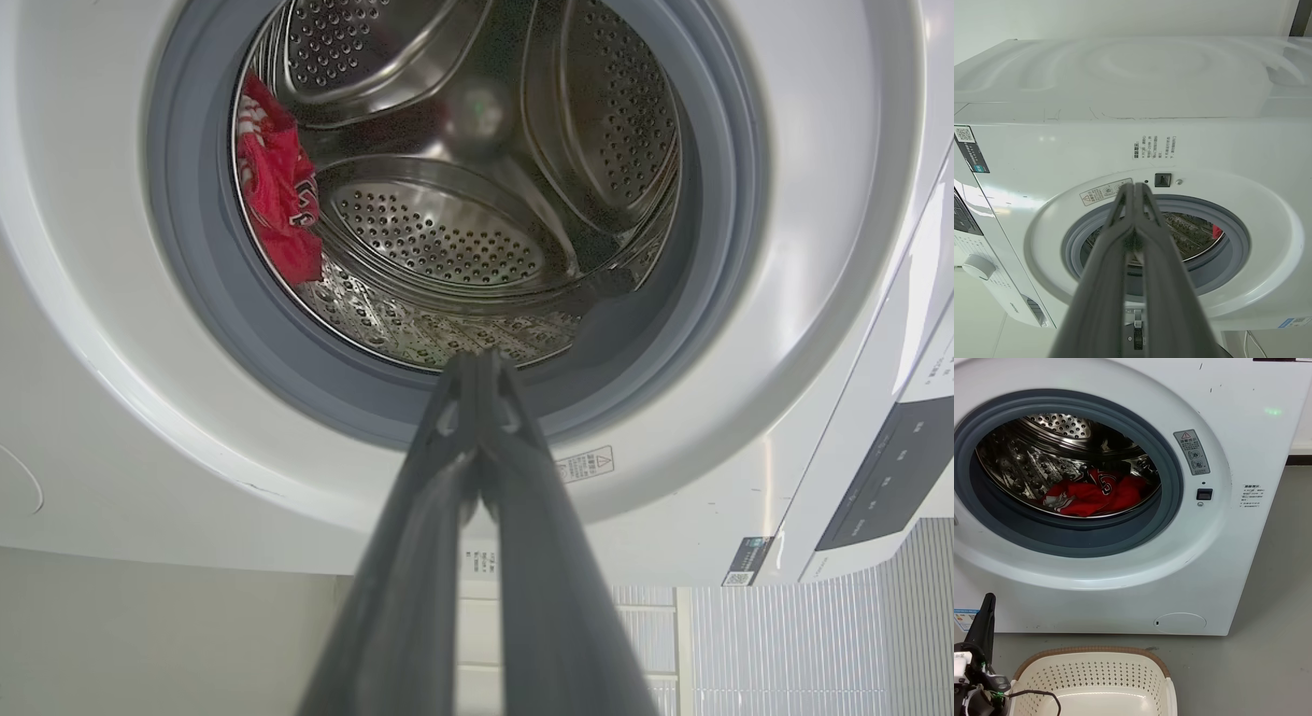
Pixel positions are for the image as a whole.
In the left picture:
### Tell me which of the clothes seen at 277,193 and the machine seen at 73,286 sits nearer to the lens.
It's the machine.

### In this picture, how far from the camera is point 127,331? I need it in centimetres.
The depth is 35.6cm.

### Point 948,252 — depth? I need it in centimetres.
I'd say 27.5cm.

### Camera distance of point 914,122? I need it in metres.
Somewhere near 0.239m.

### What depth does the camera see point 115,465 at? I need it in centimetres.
That's 40.5cm.

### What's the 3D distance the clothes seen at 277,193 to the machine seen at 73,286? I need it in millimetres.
approx 150mm

